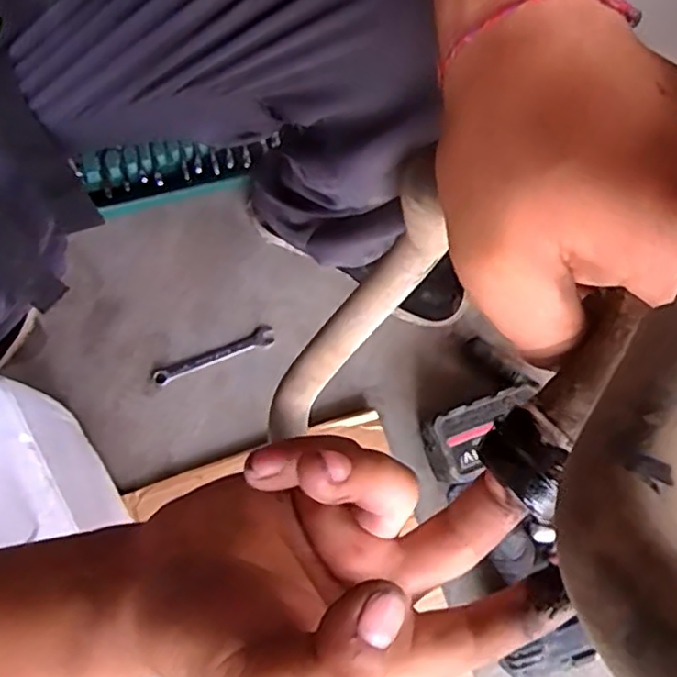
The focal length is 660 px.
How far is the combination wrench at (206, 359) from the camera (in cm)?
71.8
